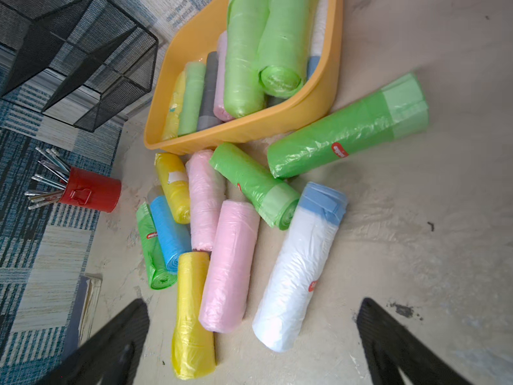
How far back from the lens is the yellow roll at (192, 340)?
Somewhere near 26.0 cm.
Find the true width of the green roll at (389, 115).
The green roll at (389, 115): about 4.2 cm.
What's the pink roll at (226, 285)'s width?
Just about 4.8 cm.
